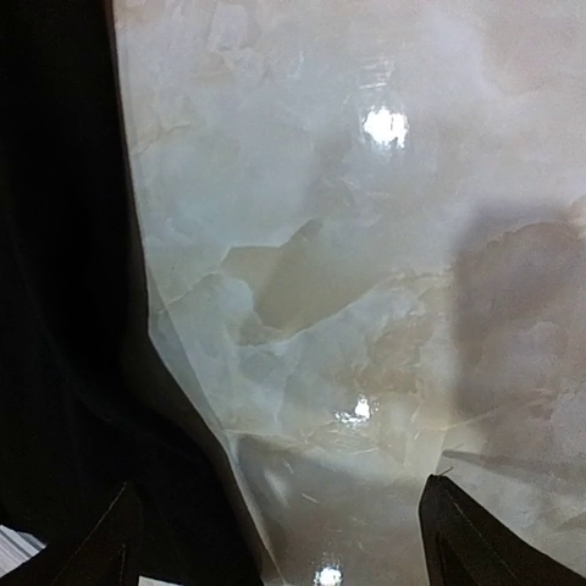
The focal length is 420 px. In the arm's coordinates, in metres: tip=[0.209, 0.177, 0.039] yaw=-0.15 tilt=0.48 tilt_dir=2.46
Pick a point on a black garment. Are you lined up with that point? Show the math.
Black garment: pixel (10, 180)
Spot straight below the gripper: (323, 444)
Error right in the picture: about -0.113 m
Error up in the picture: about 0.088 m
Picture right, in the arm's axes = (cos(yaw), sin(yaw)) = (cos(-0.15), sin(-0.15)) = (0.989, -0.149)
Picture up, in the arm's axes = (-sin(yaw), cos(yaw)) = (0.149, 0.989)
Move = error right * picture right + error up * picture up = -0.113 * (0.989, -0.149) + 0.088 * (0.149, 0.989) = (-0.099, 0.104) m
Goal = tip + move = (0.209, 0.177) + (-0.099, 0.104) = (0.110, 0.281) m
Length of the move = sqrt((-0.099)^2 + 0.104^2) = 0.144 m
Lined up (within 0.02 m)? 0.144 >= 0.02, so no
